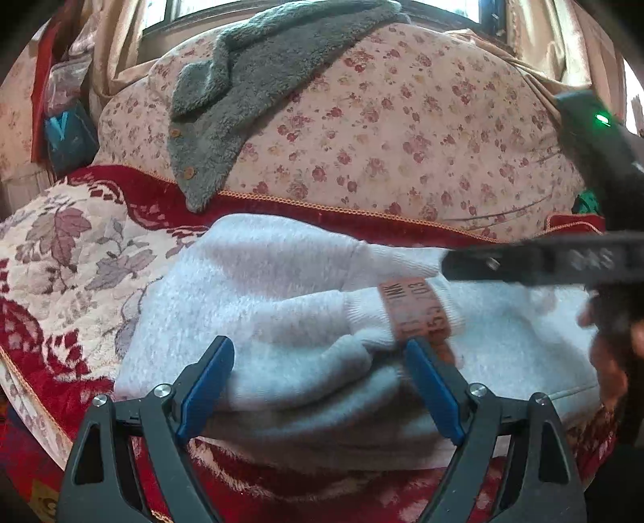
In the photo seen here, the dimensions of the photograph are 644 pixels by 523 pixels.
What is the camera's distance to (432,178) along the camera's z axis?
1.418ft

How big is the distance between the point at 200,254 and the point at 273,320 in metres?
0.087

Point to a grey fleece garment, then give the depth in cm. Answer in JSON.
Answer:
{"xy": [250, 92], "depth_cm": 38.7}

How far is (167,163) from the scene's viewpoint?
1.451 feet

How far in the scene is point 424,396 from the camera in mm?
88

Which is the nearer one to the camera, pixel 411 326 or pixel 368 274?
pixel 411 326

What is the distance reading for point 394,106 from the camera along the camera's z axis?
1.356 feet

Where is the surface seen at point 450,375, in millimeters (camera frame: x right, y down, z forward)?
(50, 40, 79)

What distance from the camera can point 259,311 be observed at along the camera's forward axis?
0.476ft

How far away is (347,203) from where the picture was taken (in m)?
0.449

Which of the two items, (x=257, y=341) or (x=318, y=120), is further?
(x=318, y=120)

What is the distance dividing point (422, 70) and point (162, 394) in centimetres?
64.5

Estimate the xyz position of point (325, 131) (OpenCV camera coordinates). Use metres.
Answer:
(0.009, -0.276, 0.435)

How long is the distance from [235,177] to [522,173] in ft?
2.222

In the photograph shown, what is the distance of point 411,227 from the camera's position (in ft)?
1.446

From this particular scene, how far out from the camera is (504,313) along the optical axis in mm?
183

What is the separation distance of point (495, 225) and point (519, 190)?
0.416ft

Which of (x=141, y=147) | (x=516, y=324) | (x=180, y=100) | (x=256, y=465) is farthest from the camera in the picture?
(x=141, y=147)

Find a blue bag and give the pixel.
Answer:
(69, 136)
